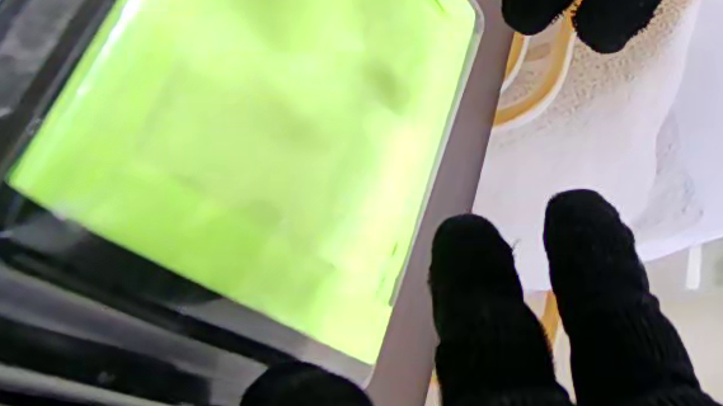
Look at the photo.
Along the viewing direction, how far away is the spot at (249, 159) in inches? Answer: about 5.7 inches
State how much farther from the camera the lid @ (252, 52) is than the spot at (40, 217). Report lengths in inches. Answer: about 1.2 inches
Find the depth of the spot at (262, 225). Report lengths in inches. Answer: about 5.9 inches
Estimate how far from the lens the spot at (625, 261) is. Report lengths in inches. Answer: about 4.6 inches
Please tell me the depth of the spot at (164, 26) as seen from the camera. Report lengths in inches. Answer: about 5.4 inches
Estimate depth: the spot at (109, 1). Report lengths in inches. Answer: about 5.1 inches
Judging from the image, how far is the spot at (262, 225) from the lid @ (252, 52) in inches? Answer: about 1.4 inches
How far off is the spot at (123, 144) from whoever took this picture in inches? Answer: about 5.2 inches
